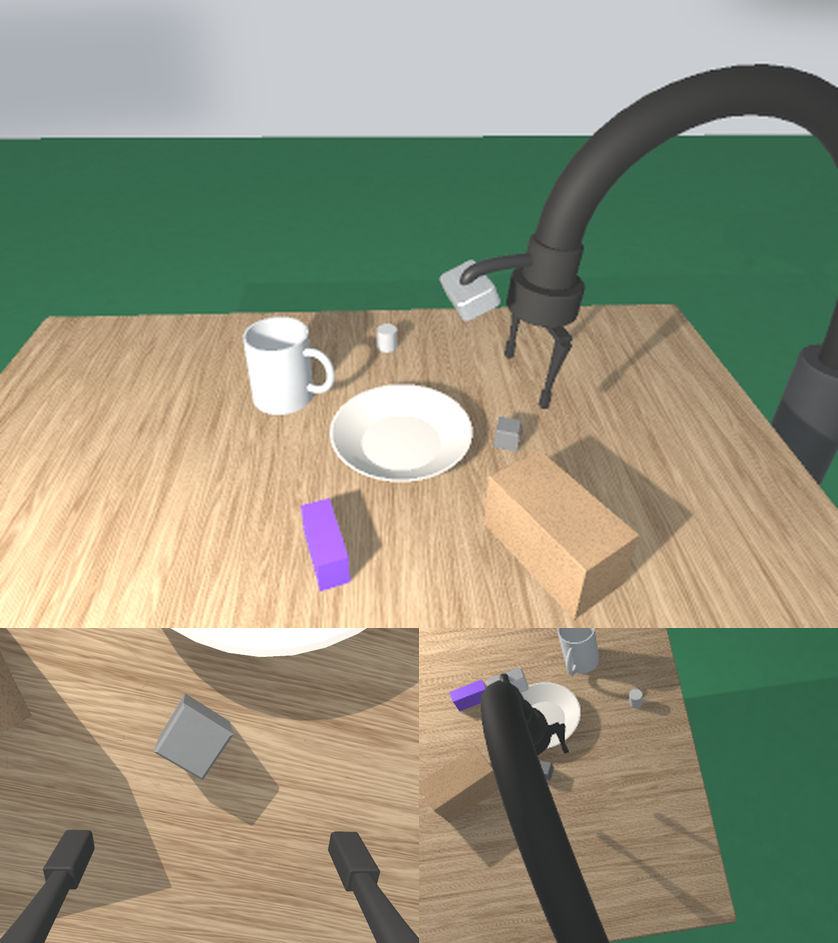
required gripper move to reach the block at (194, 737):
Left by 1cm, up by 2cm, forward by 6cm
